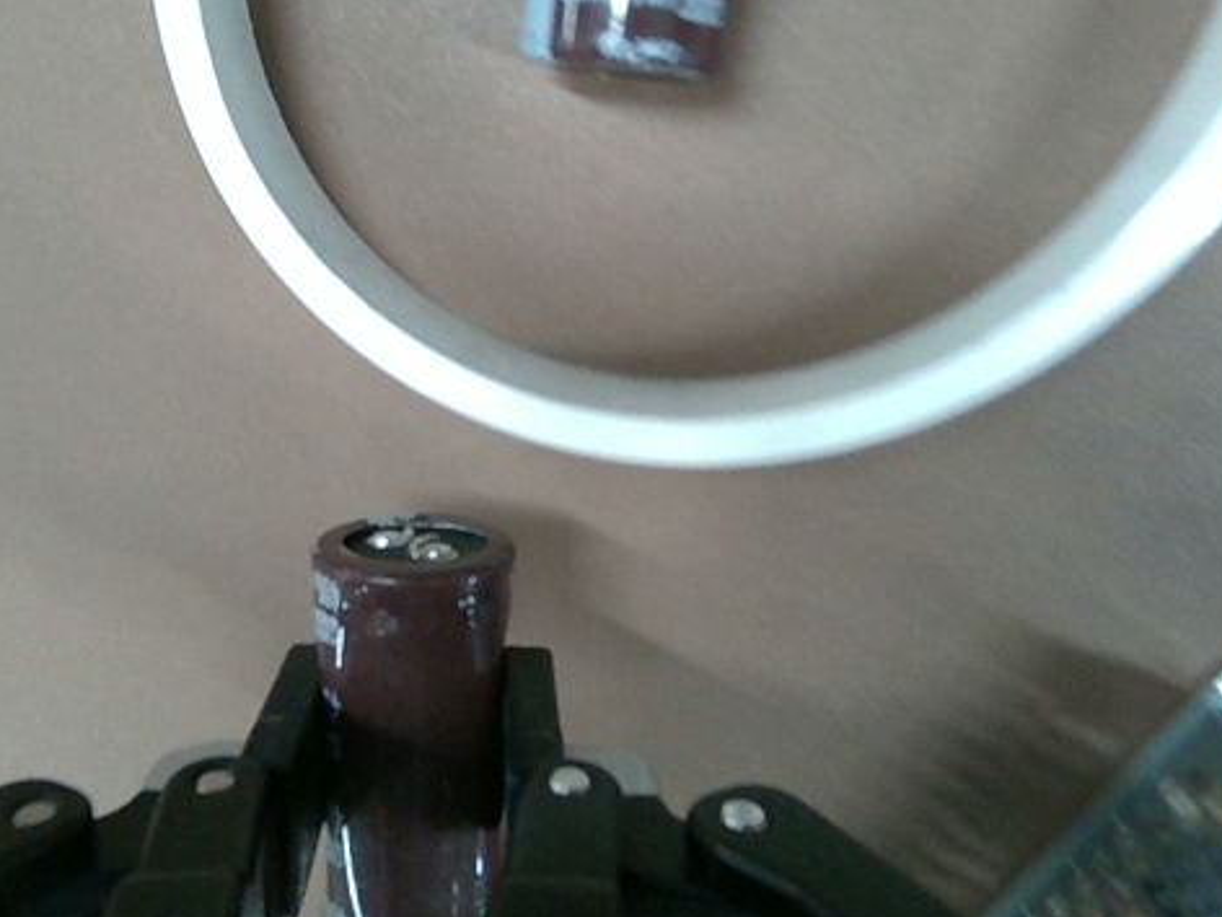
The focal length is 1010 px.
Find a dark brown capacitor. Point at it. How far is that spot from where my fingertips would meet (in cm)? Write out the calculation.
Where the fingertips would meet: pixel (416, 740), depth ≈ 16.4 cm
Dark brown capacitor: pixel (410, 589), depth ≈ 12.8 cm
Ahead = object depth - fingertip depth = 12.8 - 16.4 = -3.6 cm
Right of the fingertips ≈ 0.1 cm
Down from the fingertips ≈ -3.3 cm
Straight-line distance = √(ahead² + right² + down²) = √((-3.6)² + 0.1² + (-3.3)²) = 4.9 cm
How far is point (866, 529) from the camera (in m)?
0.17
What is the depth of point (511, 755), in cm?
12.9
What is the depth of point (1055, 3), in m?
0.14
